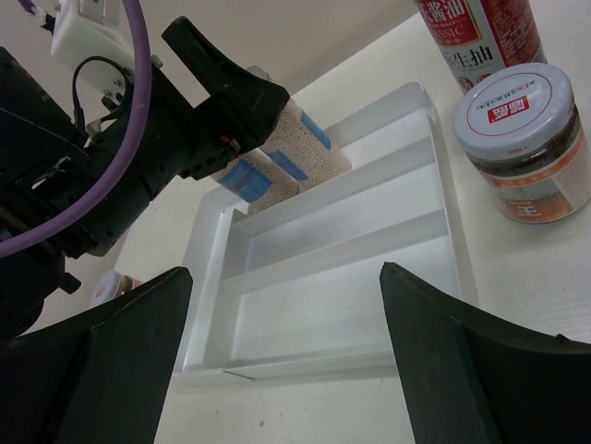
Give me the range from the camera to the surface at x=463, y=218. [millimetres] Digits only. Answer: 296
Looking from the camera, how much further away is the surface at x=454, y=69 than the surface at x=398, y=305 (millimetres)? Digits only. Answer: 166
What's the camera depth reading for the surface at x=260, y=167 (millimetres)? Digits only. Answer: 407
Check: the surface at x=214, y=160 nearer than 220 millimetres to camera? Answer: nope
